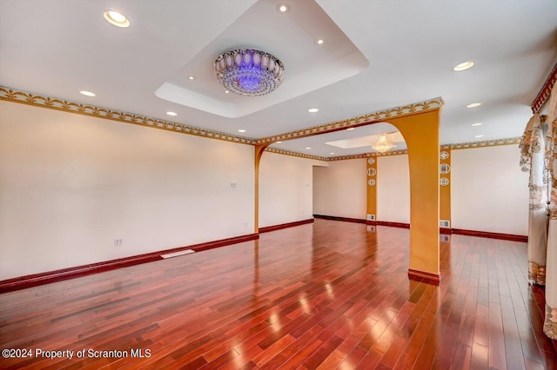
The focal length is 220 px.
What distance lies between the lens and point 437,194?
321 centimetres

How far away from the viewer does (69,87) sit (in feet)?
9.61

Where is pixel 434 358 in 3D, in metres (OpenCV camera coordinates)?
(1.27, 1.41, 1.80)

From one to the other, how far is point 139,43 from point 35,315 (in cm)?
304

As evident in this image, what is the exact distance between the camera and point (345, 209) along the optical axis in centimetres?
927

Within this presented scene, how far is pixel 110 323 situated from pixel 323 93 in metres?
3.61

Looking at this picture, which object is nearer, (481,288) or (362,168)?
(481,288)

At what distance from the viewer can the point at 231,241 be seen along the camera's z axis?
546 cm

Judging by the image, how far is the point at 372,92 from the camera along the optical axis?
297cm

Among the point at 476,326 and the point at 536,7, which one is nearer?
the point at 536,7

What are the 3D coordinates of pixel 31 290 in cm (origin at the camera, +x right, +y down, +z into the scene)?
(-328, 141, 295)

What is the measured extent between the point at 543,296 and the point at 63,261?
671 cm

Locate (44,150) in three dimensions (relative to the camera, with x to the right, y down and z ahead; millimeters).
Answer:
(-3410, -502, 3230)

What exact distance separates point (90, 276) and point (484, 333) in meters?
5.05

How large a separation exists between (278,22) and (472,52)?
1861 millimetres

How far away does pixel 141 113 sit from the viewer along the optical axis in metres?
3.99

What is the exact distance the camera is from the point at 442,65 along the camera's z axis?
7.63 feet

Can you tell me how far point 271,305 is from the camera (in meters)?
2.60

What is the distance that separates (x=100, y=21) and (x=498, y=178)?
881cm

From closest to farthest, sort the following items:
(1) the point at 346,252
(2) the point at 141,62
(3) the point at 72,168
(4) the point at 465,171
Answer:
(2) the point at 141,62 < (3) the point at 72,168 < (1) the point at 346,252 < (4) the point at 465,171

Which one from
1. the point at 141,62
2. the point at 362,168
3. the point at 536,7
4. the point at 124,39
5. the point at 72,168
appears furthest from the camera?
the point at 362,168

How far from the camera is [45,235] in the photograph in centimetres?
321

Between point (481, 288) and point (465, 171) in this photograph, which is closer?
point (481, 288)
